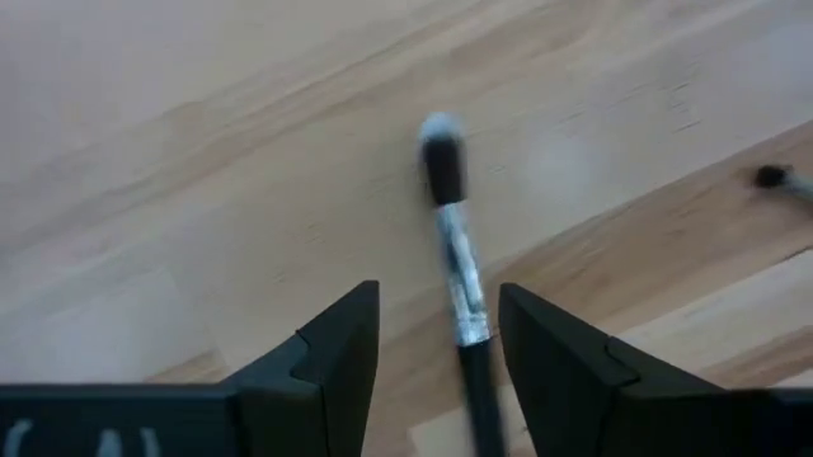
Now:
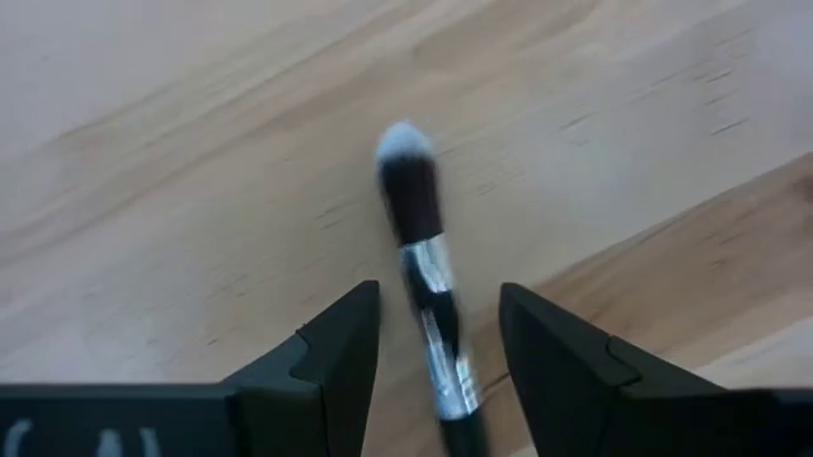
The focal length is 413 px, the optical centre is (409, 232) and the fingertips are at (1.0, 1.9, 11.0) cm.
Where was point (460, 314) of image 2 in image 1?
[478, 264]
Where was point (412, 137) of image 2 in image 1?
[445, 123]
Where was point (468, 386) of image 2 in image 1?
[481, 319]
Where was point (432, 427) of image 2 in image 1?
[450, 354]
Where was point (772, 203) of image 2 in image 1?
[720, 187]
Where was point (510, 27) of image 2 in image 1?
[524, 40]
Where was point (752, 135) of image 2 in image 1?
[705, 133]
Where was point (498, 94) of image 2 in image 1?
[512, 93]
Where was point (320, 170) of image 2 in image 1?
[372, 147]
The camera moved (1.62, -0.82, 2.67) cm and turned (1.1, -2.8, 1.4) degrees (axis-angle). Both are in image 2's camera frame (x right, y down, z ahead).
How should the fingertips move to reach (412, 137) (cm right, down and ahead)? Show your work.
In image 1: (445, 123)
Lens distortion: small
Corrected for the turn = (445, 123) rotated by (-1.1, 2.8, -1.4) degrees = (463, 130)
Disparity in x = 463 - 412 = 51 px
Pixels from centre = 463 - 409 = 54 px
Depth = (focal length · move right - pixels from centre · move ahead) / disparity = (413 · 1.62 - 54 · 2.67) / 51 = (669.06 - 144.18) / 51 = 524.88 / 51 = 10.3 cm
Right of the camera = (x - centre x) · depth / focal length = (412 - 409) · 10.3 / 413 = 0.1 cm
Down from the camera = (y - centre y) · depth / focal length = (137 - 232) · 10.3 / 413 = -2.4 cm
Offset = (right, down, depth) - fingertips = (0.1, -2.4, 10.3) - (1.0, 1.9, 11.0) = (-0.9, -4.3, -0.7) cm
Between the fingers? no
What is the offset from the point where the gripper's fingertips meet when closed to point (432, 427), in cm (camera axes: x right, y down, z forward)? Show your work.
In image 1: (450, 354)
Lens distortion: small
Corrected for the turn = (450, 354) rotated by (-1.1, 2.8, -1.4) degrees = (474, 362)
Disparity in y = 362 - 427 = -65 px
Pixels from centre = 362 - 232 = 130 px
Depth = (focal length · move down - pixels from centre · move ahead) / disparity = (413 · (-0.82) - 130 · 2.67) / (-65) = (-338.66 - 347.1) / (-65) = -685.76 / (-65) = 10.6 cm
Right of the camera = (x - centre x) · depth / focal length = (432 - 409) · 10.6 / 413 = 0.6 cm
Down from the camera = (y - centre y) · depth / focal length = (427 - 232) · 10.6 / 413 = 5.0 cm
Offset = (right, down, depth) - fingertips = (0.6, 5.0, 10.6) - (1.0, 1.9, 11.0) = (-0.4, 3.1, -0.4) cm
Between the fingers? no
